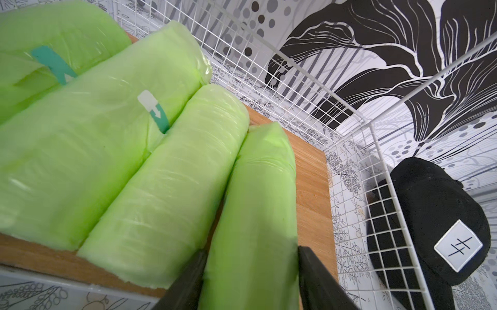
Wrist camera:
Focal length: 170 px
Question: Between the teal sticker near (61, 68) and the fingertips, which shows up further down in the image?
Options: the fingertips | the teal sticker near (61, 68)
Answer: the fingertips

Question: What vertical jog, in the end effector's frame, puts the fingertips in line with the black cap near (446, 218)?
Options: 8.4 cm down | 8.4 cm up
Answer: 8.4 cm down

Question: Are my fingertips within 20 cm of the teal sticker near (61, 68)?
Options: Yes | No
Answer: Yes

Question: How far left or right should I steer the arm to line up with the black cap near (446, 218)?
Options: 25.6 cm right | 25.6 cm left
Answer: 25.6 cm right

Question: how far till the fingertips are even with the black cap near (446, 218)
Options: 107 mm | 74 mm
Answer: 107 mm

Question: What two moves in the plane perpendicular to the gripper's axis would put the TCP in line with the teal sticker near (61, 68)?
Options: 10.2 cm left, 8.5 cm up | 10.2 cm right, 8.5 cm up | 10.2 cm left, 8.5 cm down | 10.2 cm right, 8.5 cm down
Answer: 10.2 cm left, 8.5 cm up

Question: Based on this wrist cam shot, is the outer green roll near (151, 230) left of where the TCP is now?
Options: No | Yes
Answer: Yes

